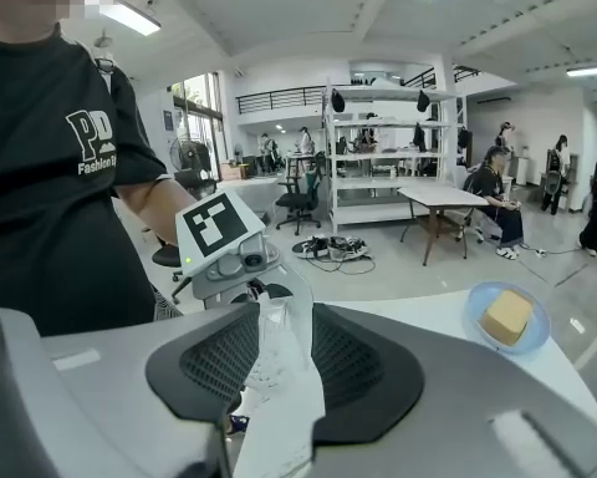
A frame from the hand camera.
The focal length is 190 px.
viewer distance to pixel x=291, y=217:
3.11 m.
distance camera to pixel x=156, y=82:
1.95 m.
pixel x=386, y=171 observed depth:
2.86 m.
Euclidean pixel x=388, y=240–pixel x=386, y=171:
1.34 m.
depth reading for pixel x=320, y=382:
0.33 m.
pixel x=384, y=47 depth value:
1.93 m.
closer to camera (pixel x=434, y=220 vs pixel x=388, y=240):
Pixel x=434, y=220.
